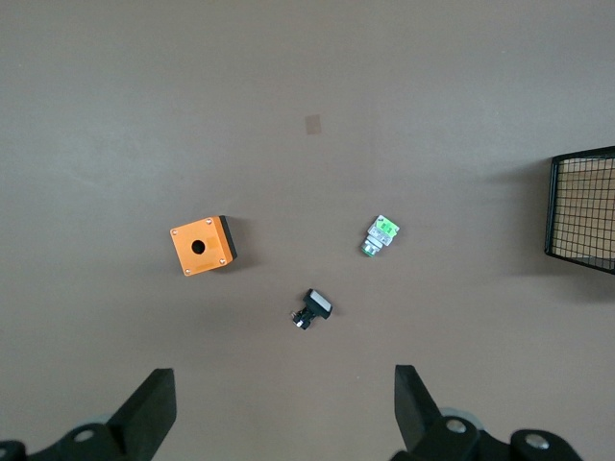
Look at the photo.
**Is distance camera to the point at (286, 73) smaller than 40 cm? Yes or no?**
no

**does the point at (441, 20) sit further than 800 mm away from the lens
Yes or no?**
no

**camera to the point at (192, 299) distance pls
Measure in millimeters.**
About 650 mm.

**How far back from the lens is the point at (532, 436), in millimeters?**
Roughly 96 mm.

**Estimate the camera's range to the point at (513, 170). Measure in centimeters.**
Estimated at 58.9 cm.

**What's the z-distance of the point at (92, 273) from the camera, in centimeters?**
Around 65.7 cm.

